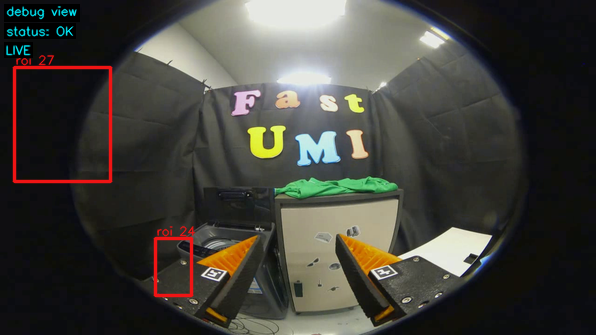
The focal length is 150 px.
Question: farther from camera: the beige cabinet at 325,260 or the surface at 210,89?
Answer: When the beige cabinet at 325,260 and the surface at 210,89 are compared by camera distance, the farther is the surface at 210,89.

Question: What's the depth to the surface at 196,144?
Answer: The surface at 196,144 has a depth from the camera of 1041 millimetres.

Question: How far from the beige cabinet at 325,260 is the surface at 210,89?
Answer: Measured in 3D, the distance from the surface at 210,89 to the beige cabinet at 325,260 is 1871 millimetres.

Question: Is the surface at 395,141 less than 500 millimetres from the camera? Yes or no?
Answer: no

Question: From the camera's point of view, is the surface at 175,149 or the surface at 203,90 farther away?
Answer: Of the pair the surface at 203,90 and the surface at 175,149, the one farther out is the surface at 203,90.

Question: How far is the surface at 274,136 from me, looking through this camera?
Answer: From the lens, the surface at 274,136 is about 1258 millimetres away.

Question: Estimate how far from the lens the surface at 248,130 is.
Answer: The distance from the camera to the surface at 248,130 is 1228 millimetres.

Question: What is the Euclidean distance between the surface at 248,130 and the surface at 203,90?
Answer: The segment joining the surface at 248,130 and the surface at 203,90 has a length of 796 millimetres.

